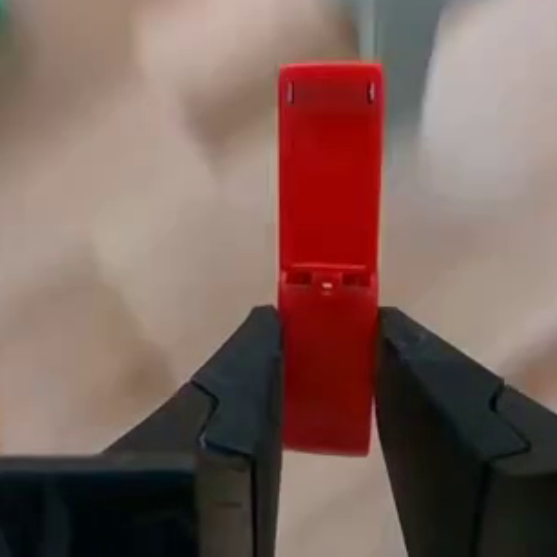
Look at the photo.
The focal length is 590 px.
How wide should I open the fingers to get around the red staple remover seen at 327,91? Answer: 15 millimetres
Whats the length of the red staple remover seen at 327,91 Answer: It measures roughly 62 millimetres.
